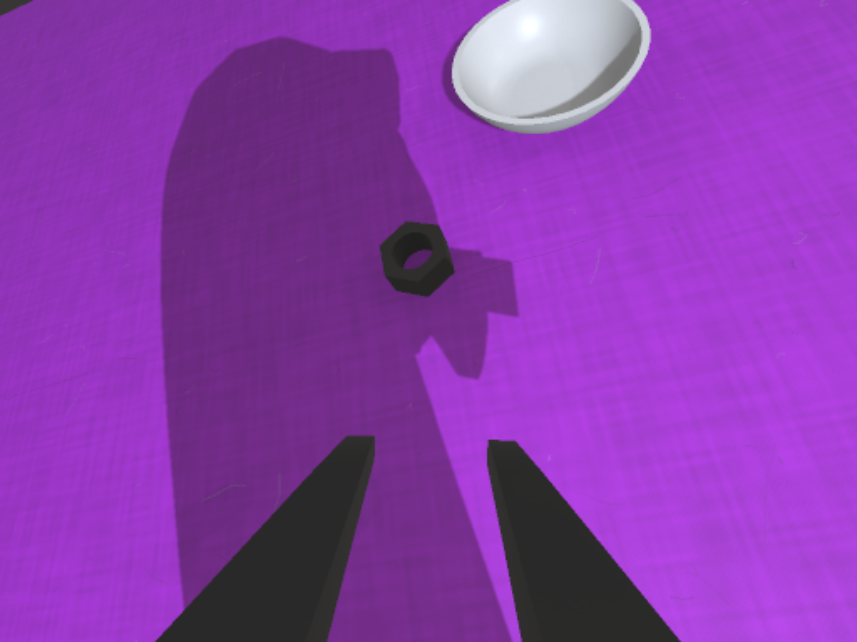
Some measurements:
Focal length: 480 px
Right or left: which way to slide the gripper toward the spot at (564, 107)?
To bring the tool in line with the spot at (564, 107), nudge it right.
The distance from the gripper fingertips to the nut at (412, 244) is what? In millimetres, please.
The nut at (412, 244) is located 96 mm from the end effector's fingertips.
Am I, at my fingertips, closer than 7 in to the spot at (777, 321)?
Yes.
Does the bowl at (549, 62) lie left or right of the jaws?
Relative to my fingers, the bowl at (549, 62) is on my right.
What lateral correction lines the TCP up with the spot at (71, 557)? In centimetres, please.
Compared with the fingertips, the spot at (71, 557) sits off to the side by 14.5 cm left.
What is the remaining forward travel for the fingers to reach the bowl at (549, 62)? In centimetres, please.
The gripper's remaining advance to be level with the bowl at (549, 62) is 11.9 cm.
